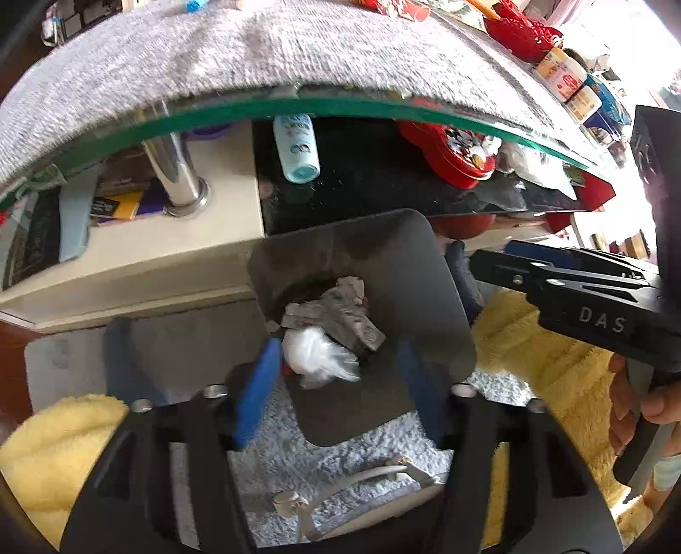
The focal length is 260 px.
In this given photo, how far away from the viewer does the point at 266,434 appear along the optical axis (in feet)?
1.197

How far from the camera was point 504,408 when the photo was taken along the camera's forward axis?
67mm

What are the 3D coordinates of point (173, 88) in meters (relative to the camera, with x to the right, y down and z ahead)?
(-0.075, -0.083, 0.077)

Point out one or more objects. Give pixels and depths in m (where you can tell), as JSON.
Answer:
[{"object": "grey bin", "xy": [425, 272], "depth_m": 0.254}, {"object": "grey cloth", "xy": [255, 56], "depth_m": 0.094}, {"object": "white wad", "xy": [317, 356], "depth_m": 0.188}, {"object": "pale blue bottle", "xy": [295, 149], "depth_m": 0.247}, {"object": "glass table", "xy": [340, 108]}]

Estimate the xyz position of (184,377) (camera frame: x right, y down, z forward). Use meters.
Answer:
(-0.262, 0.172, 0.358)

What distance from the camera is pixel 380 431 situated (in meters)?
0.407

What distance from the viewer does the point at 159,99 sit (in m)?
0.074

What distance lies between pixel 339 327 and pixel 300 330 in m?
0.035

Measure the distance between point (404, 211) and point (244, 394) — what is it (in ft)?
0.789

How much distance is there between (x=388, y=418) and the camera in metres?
0.208

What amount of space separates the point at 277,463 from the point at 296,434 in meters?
0.068

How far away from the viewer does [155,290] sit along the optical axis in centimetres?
29.1

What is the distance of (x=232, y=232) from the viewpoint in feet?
0.765

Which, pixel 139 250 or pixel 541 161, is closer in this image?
pixel 139 250

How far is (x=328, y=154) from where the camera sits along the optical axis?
30.2cm

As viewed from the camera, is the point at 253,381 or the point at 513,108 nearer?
the point at 253,381

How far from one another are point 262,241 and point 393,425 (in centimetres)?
39.6

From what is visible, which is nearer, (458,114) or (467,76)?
(458,114)
